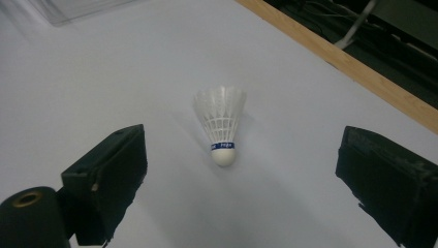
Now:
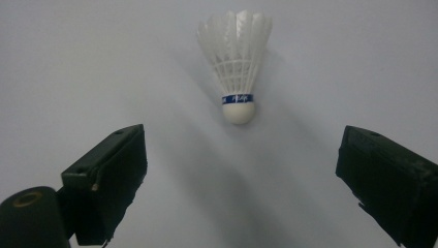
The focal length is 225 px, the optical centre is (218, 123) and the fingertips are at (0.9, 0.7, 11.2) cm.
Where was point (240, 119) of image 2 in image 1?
[225, 161]
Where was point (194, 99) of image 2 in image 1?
[188, 148]
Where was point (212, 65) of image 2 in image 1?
[204, 122]
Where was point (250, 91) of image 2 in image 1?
[232, 141]
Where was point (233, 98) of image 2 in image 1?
[221, 145]
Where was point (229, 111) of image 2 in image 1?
[217, 154]
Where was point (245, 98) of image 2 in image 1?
[229, 145]
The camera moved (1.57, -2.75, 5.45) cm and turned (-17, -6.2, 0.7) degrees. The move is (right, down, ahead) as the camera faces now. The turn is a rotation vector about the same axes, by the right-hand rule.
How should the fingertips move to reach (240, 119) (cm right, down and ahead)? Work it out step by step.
In image 1: (225, 161)
Lens distortion: small
With the camera's turn undone = (225, 161) rotated by (17, 6.2, -0.7) degrees = (250, 93)
Parallax in y = 93 - 119 = -26 px
Pixels from centre = 93 - 123 = -30 px
Depth = (focal length * move down - pixels from centre * move ahead) / parallax = (225 * (-2.75) - (-30) * 5.45) / (-26) = (-618.75 - (-163.5)) / (-26) = -455.25 / (-26) = 17.5 cm
Right of the camera = (x - centre x) * depth / focal length = (240 - 218) * 17.5 / 225 = 1.7 cm
Down from the camera = (y - centre y) * depth / focal length = (119 - 123) * 17.5 / 225 = -0.3 cm
From the fingertips = (right, down, depth) - fingertips = (1.7, -0.3, 17.5) - (0.9, 0.7, 11.2) = (0.8, -1.0, 6.3) cm
Between the fingers? no
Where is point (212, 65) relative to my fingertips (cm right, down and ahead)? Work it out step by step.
In image 1: (204, 122)
Lens distortion: small
With the camera's turn undone = (204, 122) rotated by (17, 6.2, -0.7) degrees = (228, 53)
Parallax in x = 228 - 212 = 16 px
Pixels from centre = 228 - 218 = 10 px
Depth = (focal length * move right - pixels from centre * move ahead) / parallax = (225 * 1.57 - 10 * 5.45) / 16 = (353.25 - 54.5) / 16 = 298.75 / 16 = 18.7 cm
Right of the camera = (x - centre x) * depth / focal length = (212 - 218) * 18.7 / 225 = -0.5 cm
Down from the camera = (y - centre y) * depth / focal length = (65 - 123) * 18.7 / 225 = -4.8 cm
From the fingertips = (right, down, depth) - fingertips = (-0.5, -4.8, 18.7) - (0.9, 0.7, 11.2) = (-1.4, -5.5, 7.5) cm
Between the fingers? no
